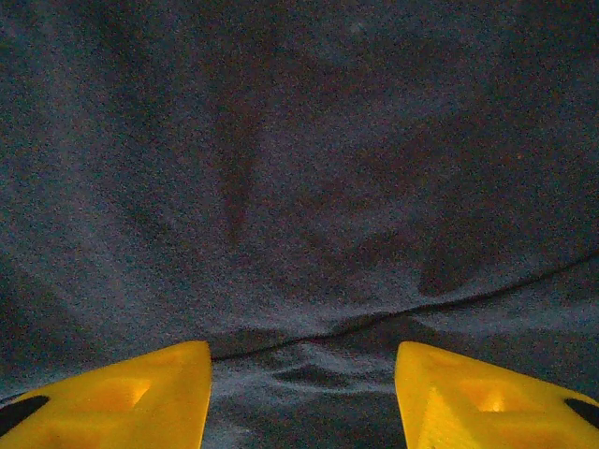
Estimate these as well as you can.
**Question:** Estimate depth: the spot at [420, 159]. [inches] A rough figure will do.
**Answer:** About 3 inches.

**Question:** which is deeper the spot at [338, 129] or the spot at [558, 349]
**Answer:** The spot at [558, 349].

**Question:** I'd like the distance from the camera to the spot at [109, 155]. [inches] A rough figure will do.
**Answer:** About 4 inches.

**Question:** Estimate the camera's range to the spot at [205, 247]. [inches] A rough figure will do.
**Answer:** About 4 inches.

**Question:** Work out how far the spot at [558, 349] is from the spot at [109, 155]. [inches] A rough figure will do.
**Answer:** About 5 inches.

**Question:** Can you tell how far the spot at [386, 146] is from the camera (inches)? A rough figure will do.
**Answer:** About 3 inches.

**Question:** How far is the spot at [205, 247] to the spot at [338, 129] (inches)? A rough figure will do.
**Answer:** About 2 inches.

**Question:** Give me the range from the camera to the spot at [80, 240]. [inches] A rough figure will do.
**Answer:** About 4 inches.

